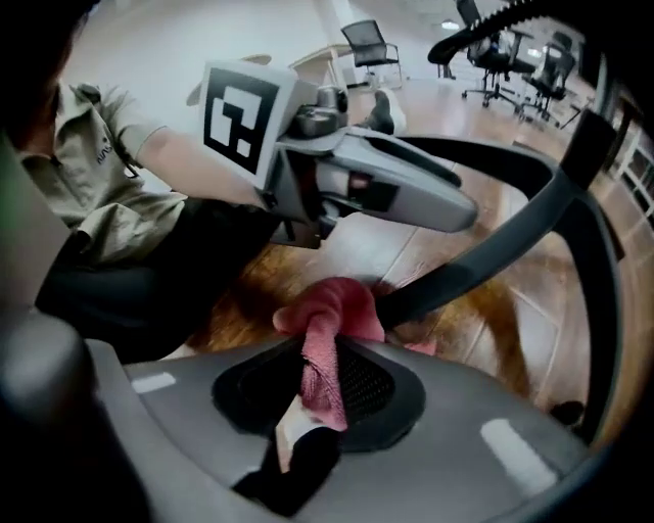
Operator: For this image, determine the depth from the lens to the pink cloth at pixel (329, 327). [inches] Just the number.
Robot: 3.2
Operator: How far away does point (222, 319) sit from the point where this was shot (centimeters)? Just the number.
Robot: 28.6
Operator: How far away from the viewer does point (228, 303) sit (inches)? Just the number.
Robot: 11.9
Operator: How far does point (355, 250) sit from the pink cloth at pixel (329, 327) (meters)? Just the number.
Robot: 0.207
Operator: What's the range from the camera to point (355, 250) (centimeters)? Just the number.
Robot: 27.6
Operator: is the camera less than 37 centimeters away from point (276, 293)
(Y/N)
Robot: Y
